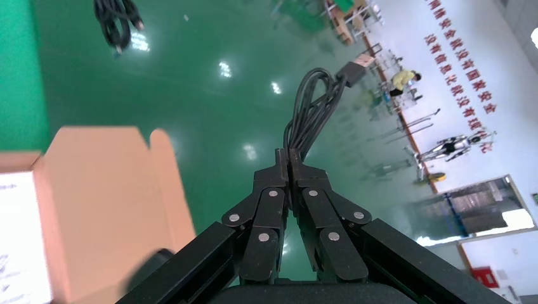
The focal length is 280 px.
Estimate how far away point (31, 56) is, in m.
0.514
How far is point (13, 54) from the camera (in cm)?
49.3
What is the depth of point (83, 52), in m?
0.602
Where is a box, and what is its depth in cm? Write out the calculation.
Location: (115, 215)
Edge pixels: (73, 127), (133, 273)
Apparent span = √((133 - 73)² + (273 - 127)²) = 158 px
Actual span ≈ 26.4 cm
Depth = focal length · actual span / apparent span = 280 · 26.4 / 158 = 46.8 cm
